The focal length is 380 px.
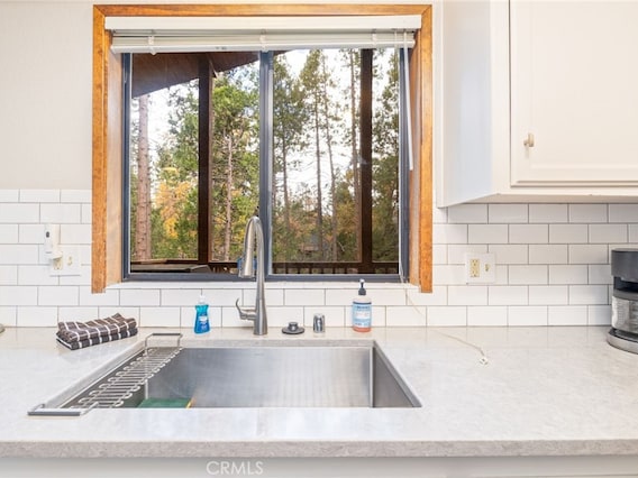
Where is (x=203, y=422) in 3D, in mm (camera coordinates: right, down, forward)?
(-214, 341, 697)

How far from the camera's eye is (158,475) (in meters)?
0.66

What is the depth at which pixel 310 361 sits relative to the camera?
1274 millimetres

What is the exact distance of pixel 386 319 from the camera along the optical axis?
57.3 inches

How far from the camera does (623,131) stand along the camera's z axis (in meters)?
1.08

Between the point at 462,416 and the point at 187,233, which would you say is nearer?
the point at 462,416

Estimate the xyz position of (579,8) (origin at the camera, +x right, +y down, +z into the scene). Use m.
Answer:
(0.71, -0.63, 1.07)

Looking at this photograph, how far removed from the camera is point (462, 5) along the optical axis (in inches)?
49.6

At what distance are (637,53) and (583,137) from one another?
0.90ft

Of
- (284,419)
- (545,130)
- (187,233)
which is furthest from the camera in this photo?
(187,233)

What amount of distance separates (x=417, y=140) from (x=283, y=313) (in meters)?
0.85

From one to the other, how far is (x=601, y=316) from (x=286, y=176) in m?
1.34

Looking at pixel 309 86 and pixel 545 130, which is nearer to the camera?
pixel 545 130

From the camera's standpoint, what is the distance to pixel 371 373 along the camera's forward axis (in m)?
1.25

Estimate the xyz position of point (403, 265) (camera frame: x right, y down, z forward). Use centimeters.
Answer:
(35, 11, 158)

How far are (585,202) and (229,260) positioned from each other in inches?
55.0

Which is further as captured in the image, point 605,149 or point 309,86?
point 309,86

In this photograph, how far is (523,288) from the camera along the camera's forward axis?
1478 mm

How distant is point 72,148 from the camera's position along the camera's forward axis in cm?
141

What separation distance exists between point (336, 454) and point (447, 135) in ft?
3.77

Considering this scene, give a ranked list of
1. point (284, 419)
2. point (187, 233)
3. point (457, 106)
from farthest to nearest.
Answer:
point (187, 233)
point (457, 106)
point (284, 419)

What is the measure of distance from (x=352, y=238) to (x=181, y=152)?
2.73 feet

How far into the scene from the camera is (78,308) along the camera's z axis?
1.40 m
